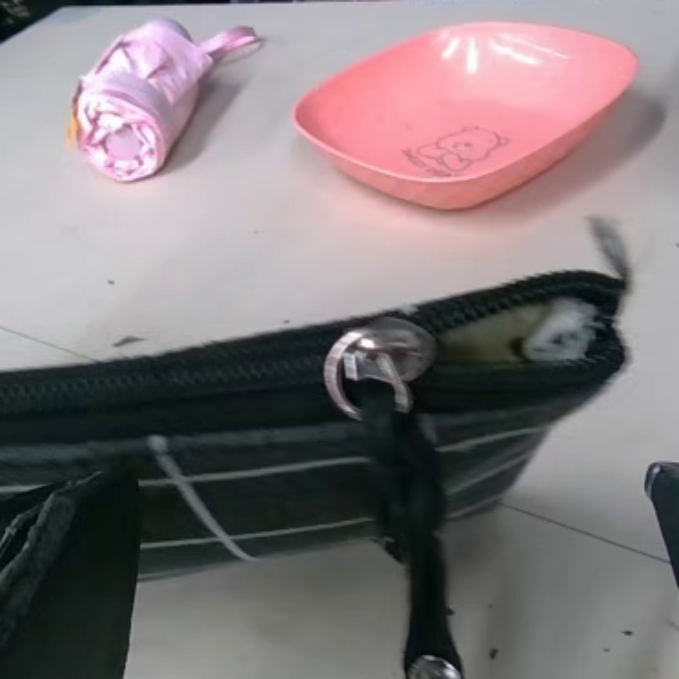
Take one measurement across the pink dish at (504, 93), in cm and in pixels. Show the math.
True span ~ 13.6 cm
Edge pixels: (343, 169), (613, 42)
Span in pixels = sqrt((613 - 343)**2 + (169 - 42)**2) = 298 px
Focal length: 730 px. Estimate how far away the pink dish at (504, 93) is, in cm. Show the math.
Depth = focal length * true span / span in pixels = 730 * 13.6 / 298 = 33.3 cm
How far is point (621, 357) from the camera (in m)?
0.095
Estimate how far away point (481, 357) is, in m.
0.096
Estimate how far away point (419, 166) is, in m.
0.343
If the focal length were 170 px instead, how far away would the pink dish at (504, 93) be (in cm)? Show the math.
Depth = focal length * true span / span in pixels = 170 * 13.6 / 298 = 7.8 cm
